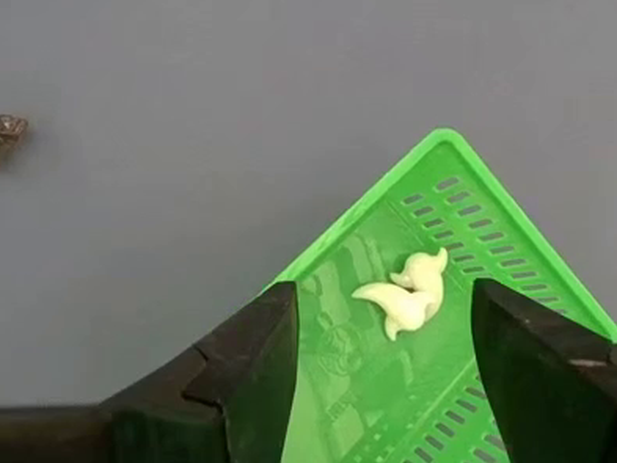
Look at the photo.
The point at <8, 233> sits 7.6 in from the camera.
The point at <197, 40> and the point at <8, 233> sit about 4.1 in from each other.
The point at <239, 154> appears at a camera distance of 8.5 in.
